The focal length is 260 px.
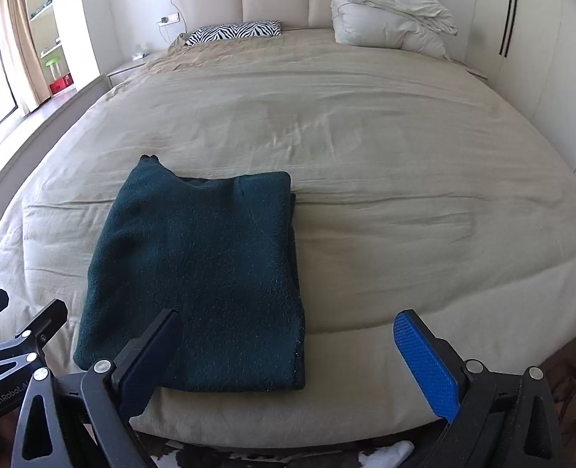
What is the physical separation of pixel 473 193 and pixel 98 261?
0.549 m

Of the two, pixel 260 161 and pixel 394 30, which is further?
pixel 394 30

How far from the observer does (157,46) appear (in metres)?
1.507

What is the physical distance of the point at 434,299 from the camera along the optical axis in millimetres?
248

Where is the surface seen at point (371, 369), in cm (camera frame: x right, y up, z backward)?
(7.7, -12.4, -20.4)

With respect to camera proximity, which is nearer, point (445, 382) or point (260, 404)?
point (445, 382)

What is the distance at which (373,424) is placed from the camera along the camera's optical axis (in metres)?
0.172

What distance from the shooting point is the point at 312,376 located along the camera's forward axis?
20.2cm

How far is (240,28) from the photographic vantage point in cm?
120.2

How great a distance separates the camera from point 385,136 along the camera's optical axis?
0.443 m

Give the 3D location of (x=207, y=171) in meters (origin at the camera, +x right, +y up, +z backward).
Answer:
(-0.126, 0.099, -0.384)

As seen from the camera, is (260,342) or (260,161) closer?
(260,342)

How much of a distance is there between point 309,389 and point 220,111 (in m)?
0.542

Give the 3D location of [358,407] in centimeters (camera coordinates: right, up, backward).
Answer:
(6.1, -15.1, -18.2)

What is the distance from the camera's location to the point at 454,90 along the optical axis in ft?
2.176

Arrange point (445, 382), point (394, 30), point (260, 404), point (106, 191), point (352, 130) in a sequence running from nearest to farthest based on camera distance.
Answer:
point (445, 382) → point (260, 404) → point (106, 191) → point (352, 130) → point (394, 30)

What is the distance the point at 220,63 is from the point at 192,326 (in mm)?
977

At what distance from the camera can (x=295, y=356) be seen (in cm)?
18.4

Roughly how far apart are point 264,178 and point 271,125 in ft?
0.670

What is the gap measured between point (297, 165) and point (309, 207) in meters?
0.090

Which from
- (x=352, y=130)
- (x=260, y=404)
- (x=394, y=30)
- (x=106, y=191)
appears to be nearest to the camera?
(x=260, y=404)

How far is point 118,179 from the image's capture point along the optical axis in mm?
377

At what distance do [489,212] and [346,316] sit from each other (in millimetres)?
313
